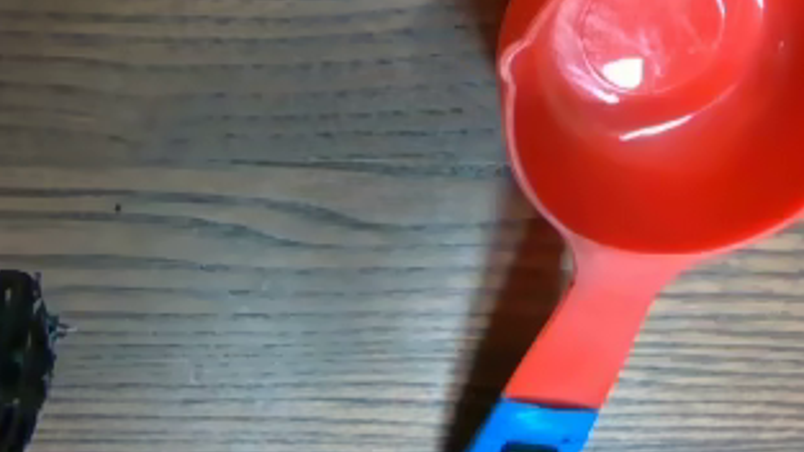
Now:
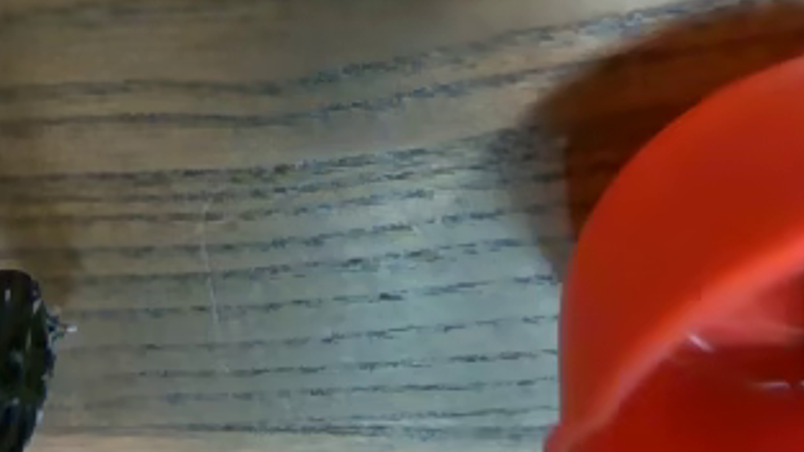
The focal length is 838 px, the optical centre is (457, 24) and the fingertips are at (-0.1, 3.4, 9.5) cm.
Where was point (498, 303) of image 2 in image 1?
[451, 70]
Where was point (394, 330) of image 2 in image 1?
[383, 87]
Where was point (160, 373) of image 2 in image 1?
[220, 117]
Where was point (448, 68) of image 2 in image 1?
out of view
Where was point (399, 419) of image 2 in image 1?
[378, 158]
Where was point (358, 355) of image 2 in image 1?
[358, 106]
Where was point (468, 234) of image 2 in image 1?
[439, 19]
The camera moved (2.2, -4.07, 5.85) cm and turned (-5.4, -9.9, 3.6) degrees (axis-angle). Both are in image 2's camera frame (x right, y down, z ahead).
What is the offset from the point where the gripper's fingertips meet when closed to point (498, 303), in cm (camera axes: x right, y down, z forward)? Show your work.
In image 1: (451, 70)
Lens distortion: small
Without the rotation = (451, 70) rotated by (5.4, 9.9, -3.6) degrees = (597, -13)
Shift in y = -13 − 303 = -316 px
Pixels from centre = -13 − 24 = -37 px
Depth = (focal length × move down − pixels from centre × move ahead) / shift = (838 × (-4.07) − (-37) × 5.85) / (-316) = (-3410.66 − (-216.45)) / (-316) = -3194.21 / (-316) = 10.1 cm
Right of the camera = (x − centre x) × depth / focal length = (498 − 457) × 10.1 / 838 = 0.5 cm
Down from the camera = (y − centre y) × depth / focal length = (303 − 24) × 10.1 / 838 = 3.4 cm
From the fingertips = (right, down, depth) − fingertips = (0.5, 3.4, 10.1) − (-0.1, 3.4, 9.5) = (0.6, 0.0, 0.6) cm
Is that point where the fingertips would close? maybe
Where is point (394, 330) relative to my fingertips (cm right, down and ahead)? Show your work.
In image 1: (383, 87)
Lens distortion: small
Without the rotation = (383, 87) rotated by (5.4, 9.9, -3.6) degrees = (530, 8)
Shift in y = 8 − 330 = -322 px
Pixels from centre = 8 − 24 = -16 px
Depth = (focal length × move down − pixels from centre × move ahead) / shift = (838 × (-4.07) − (-16) × 5.85) / (-322) = (-3410.66 − (-93.6)) / (-322) = -3317.06 / (-322) = 10.3 cm
Right of the camera = (x − centre x) × depth / focal length = (394 − 457) × 10.3 / 838 = -0.8 cm
Down from the camera = (y − centre y) × depth / focal length = (330 − 24) × 10.3 / 838 = 3.8 cm
From the fingertips = (right, down, depth) − fingertips = (-0.8, 3.8, 10.3) − (-0.1, 3.4, 9.5) = (-0.7, 0.4, 0.8) cm
Is that point where the fingertips would close? maybe
